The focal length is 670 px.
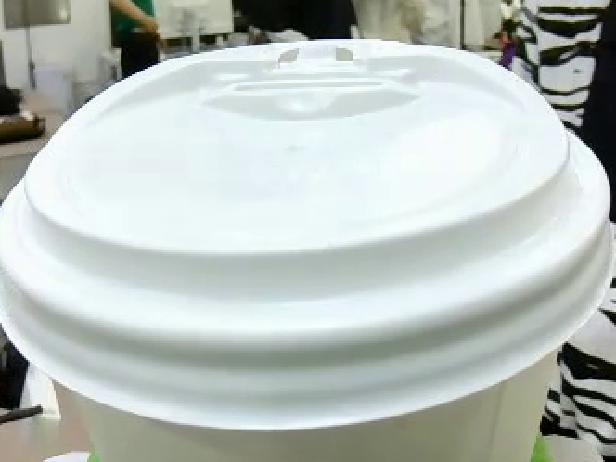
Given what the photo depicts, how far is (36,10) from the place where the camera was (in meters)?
5.90

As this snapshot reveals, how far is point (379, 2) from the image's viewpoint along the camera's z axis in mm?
3293

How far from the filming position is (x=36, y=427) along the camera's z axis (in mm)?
764

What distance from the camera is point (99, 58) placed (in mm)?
6167

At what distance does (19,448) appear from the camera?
0.73 metres
